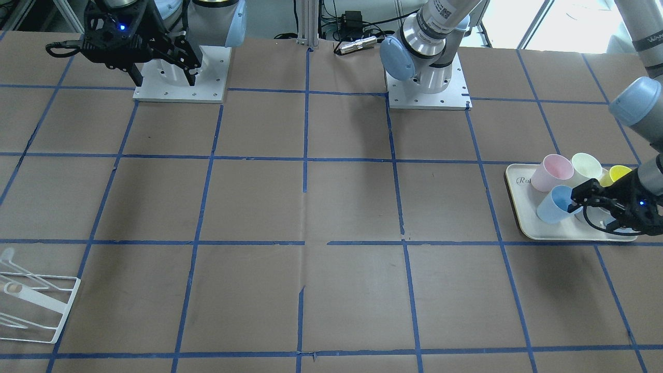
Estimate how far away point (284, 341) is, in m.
0.744
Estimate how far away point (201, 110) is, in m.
1.039
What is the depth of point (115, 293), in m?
0.774
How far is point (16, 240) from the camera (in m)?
0.820
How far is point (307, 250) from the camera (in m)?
0.842
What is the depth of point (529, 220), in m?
0.905
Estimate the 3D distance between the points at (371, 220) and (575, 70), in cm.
90.5
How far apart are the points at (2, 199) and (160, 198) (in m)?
0.368
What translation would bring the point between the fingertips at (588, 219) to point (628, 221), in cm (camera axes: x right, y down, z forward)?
3.3, 0.0, -6.9
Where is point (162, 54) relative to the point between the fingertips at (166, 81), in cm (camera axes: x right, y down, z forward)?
2.9, -2.0, -7.5
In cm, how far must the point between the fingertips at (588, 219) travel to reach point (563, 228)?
10.1
